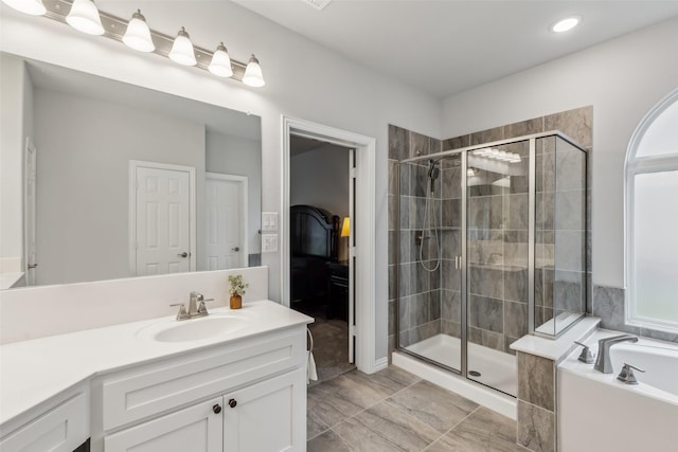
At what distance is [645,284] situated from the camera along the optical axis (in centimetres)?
231

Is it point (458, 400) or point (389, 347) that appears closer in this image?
point (458, 400)

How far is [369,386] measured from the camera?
2.52 metres

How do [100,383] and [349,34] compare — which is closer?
[100,383]

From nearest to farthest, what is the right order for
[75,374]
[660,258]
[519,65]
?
[75,374] → [660,258] → [519,65]

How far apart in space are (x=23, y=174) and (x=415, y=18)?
2.39 metres

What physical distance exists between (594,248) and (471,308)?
3.52 feet

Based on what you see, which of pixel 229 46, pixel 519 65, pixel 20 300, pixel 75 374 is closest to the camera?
pixel 75 374

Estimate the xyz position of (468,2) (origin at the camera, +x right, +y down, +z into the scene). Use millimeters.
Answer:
(832, -1433, 1943)

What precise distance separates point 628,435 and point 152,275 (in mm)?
2626

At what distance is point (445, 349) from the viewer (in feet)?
10.00

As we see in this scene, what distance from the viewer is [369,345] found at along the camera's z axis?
2744 millimetres

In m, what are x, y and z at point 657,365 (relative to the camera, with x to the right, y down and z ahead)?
(2.07, 0.91, 1.97)

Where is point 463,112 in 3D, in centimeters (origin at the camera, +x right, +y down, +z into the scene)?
(134, -122, 327)

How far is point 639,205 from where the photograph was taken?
7.64 ft

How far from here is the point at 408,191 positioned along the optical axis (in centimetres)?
303

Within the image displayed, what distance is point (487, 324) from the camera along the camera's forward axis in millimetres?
2883

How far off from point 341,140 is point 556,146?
1.59 metres

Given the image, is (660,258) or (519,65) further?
(519,65)

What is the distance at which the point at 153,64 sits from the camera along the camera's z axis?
1.66 meters

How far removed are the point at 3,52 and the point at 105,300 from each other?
3.84 feet

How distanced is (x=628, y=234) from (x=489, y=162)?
1.15 m

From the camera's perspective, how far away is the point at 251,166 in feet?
6.66
